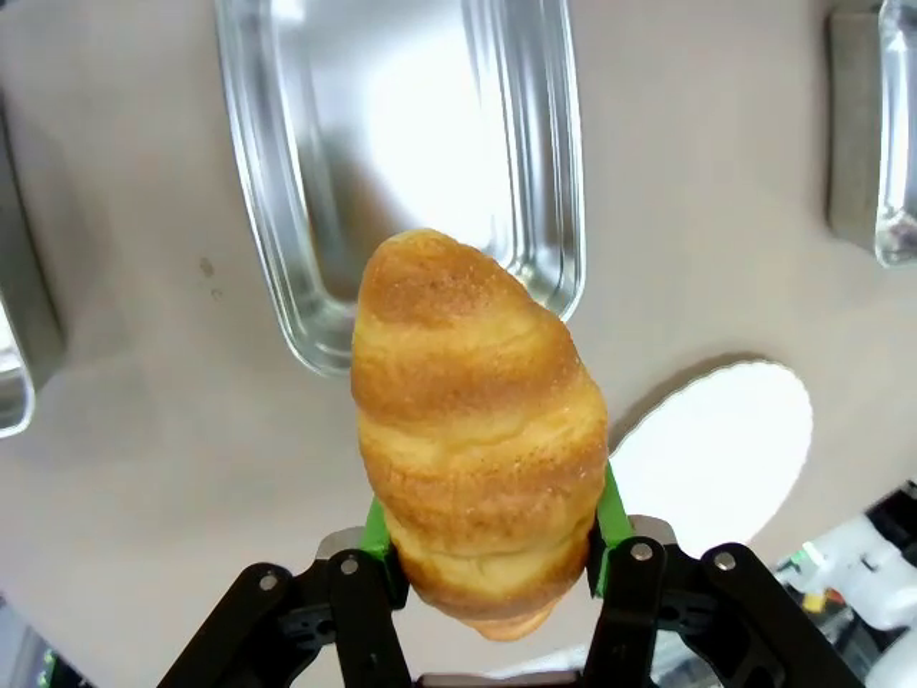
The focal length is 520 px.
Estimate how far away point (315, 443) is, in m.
0.289
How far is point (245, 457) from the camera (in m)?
0.283
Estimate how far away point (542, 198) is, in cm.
22.9
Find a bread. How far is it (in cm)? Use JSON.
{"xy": [473, 430], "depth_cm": 9.7}
